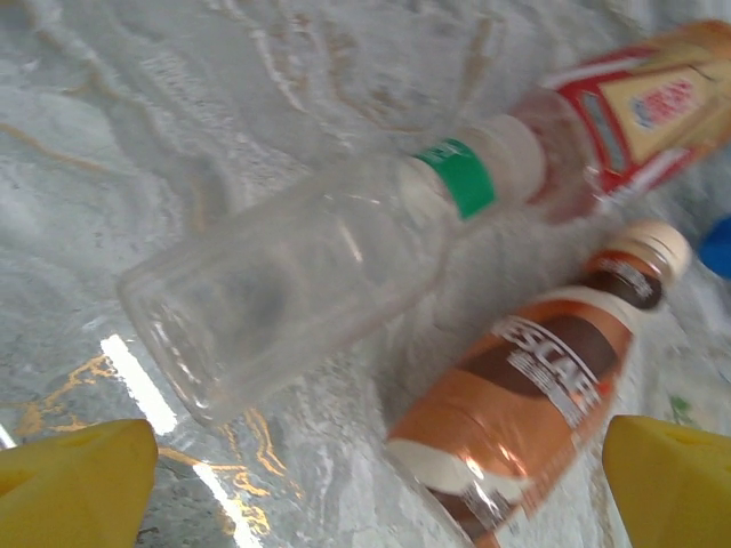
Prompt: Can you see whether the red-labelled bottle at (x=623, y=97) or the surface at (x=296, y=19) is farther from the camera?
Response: surface at (x=296, y=19)

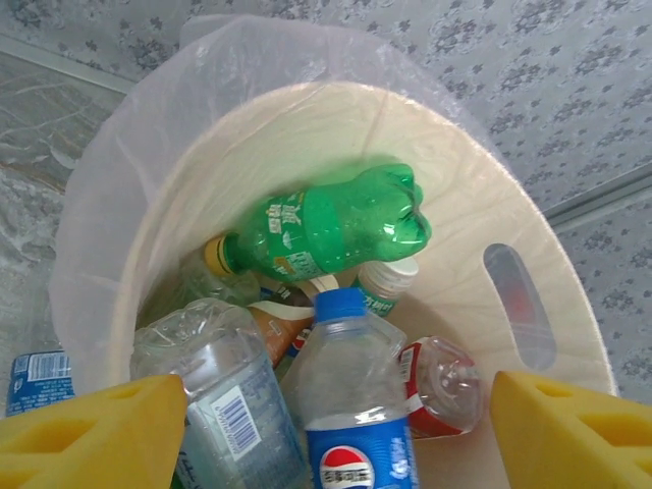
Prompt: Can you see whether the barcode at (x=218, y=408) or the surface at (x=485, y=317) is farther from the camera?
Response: surface at (x=485, y=317)

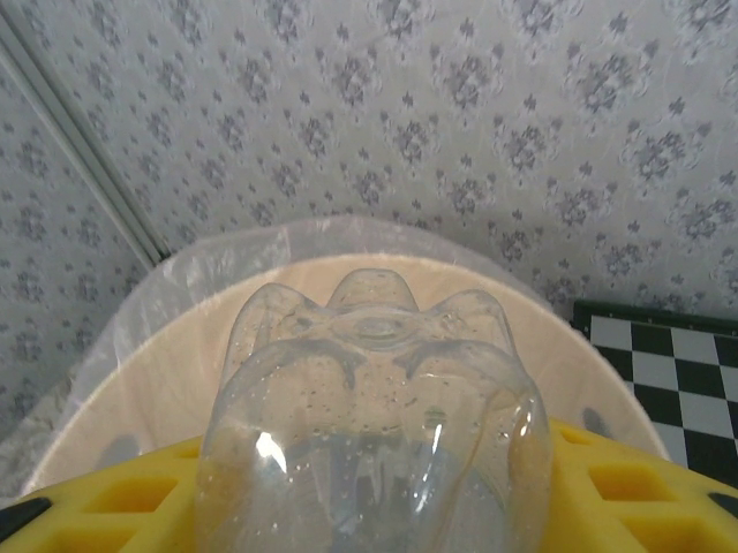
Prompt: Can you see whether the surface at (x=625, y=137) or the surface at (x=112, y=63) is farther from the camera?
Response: surface at (x=112, y=63)

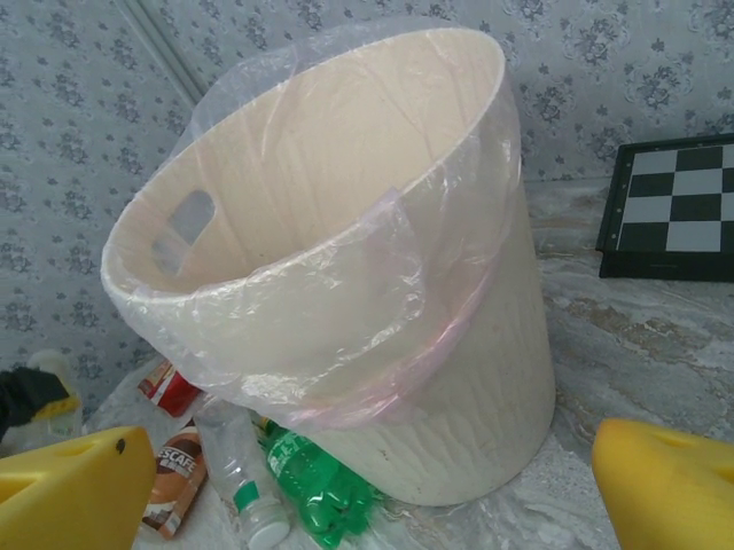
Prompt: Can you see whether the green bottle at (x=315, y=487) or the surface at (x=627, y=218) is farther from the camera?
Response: surface at (x=627, y=218)

